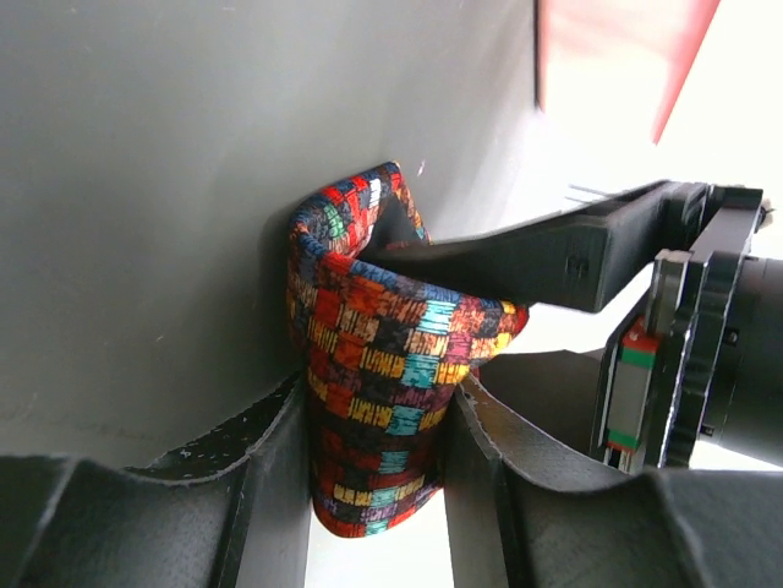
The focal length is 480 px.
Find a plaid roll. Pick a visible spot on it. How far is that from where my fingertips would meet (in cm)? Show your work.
Where the fingertips would meet: pixel (379, 363), depth ≈ 14.9 cm
Plaid roll: pixel (387, 342), depth ≈ 10.3 cm
Ahead = object depth − fingertip depth = 10.3 − 14.9 = -4.6 cm
Right of the fingertips ≈ 0.3 cm
Down from the fingertips ≈ -1.1 cm
Distance = √(ahead² + right² + down²) = √((-4.6)² + 0.3² + (-1.1)²) = 4.7 cm
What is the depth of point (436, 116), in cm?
18.5
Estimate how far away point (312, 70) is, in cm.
11.1
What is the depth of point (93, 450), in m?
0.089
